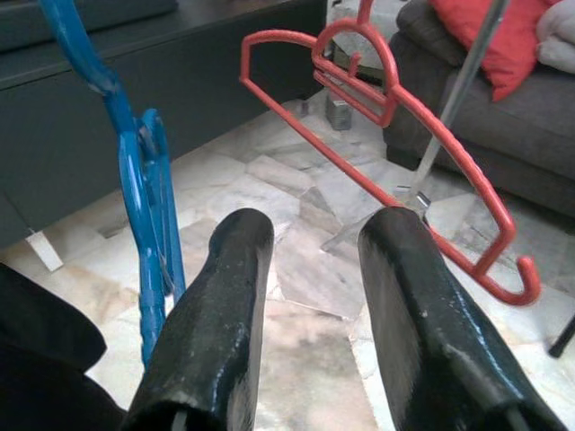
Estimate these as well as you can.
Q: How far away from the viewer does point x=561, y=30 sit?
A: Around 0.878 metres.
Q: What's the depth to point x=491, y=72?
A: Around 0.944 metres.
Q: the depth at point x=426, y=297?
A: Around 0.064 metres.
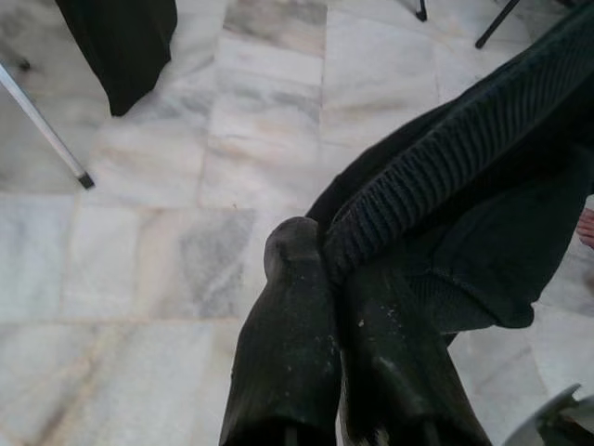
Q: How far away from the viewer does point x=140, y=207 sit?
A: Around 0.835 metres.
Q: What's the depth to point x=272, y=29?
A: Around 1.101 metres.
Q: the depth at point x=243, y=52?
A: Around 1.052 metres.
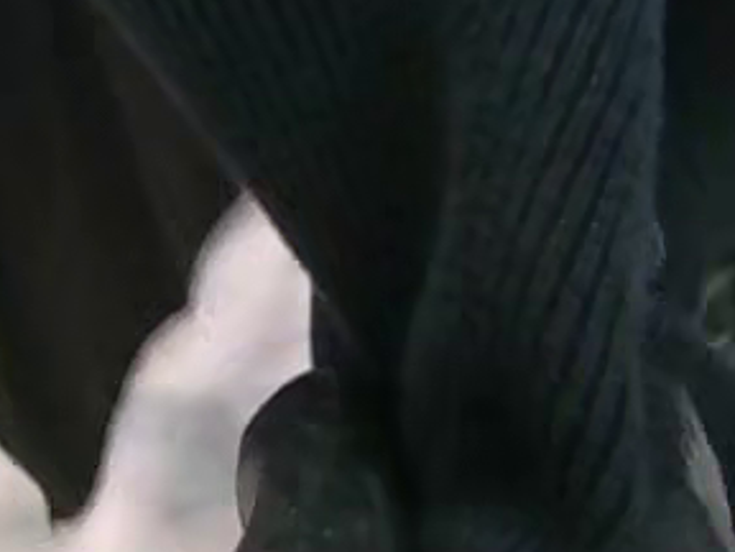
Q: How far away from the viewer does point x=287, y=210 sit?
A: Around 0.072 metres.
Q: What's the depth to point x=514, y=445?
A: Around 0.061 metres.
Q: the depth at point x=623, y=384?
A: Around 0.060 metres.
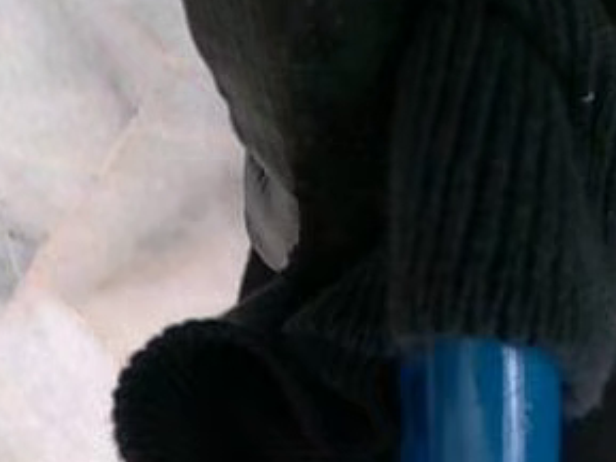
Q: How far away from the viewer does point x=593, y=345 sit?
A: Around 0.062 metres.
Q: What's the depth to point x=118, y=116?
A: Around 0.755 metres.
Q: the depth at point x=312, y=73?
A: Around 0.064 metres.
